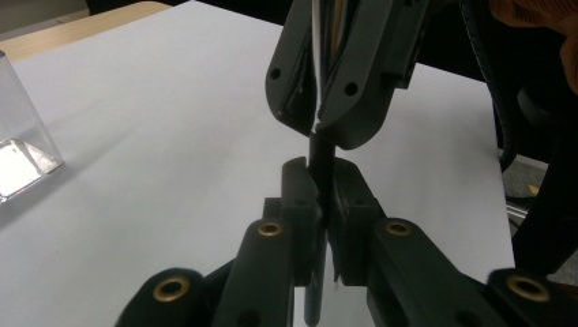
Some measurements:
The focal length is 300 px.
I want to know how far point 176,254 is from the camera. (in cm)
18.3

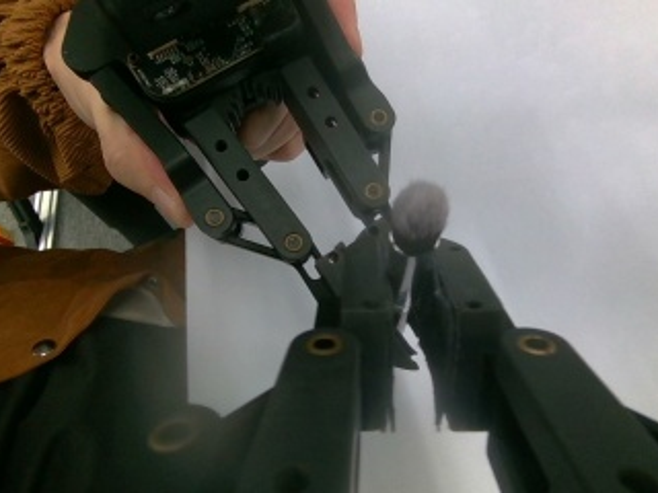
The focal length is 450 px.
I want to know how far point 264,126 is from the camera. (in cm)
15.9

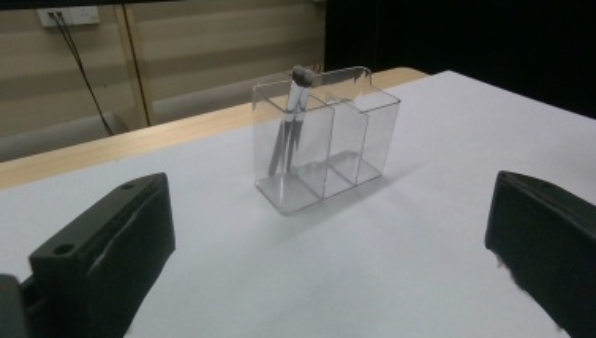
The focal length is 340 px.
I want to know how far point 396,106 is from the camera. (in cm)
31.5

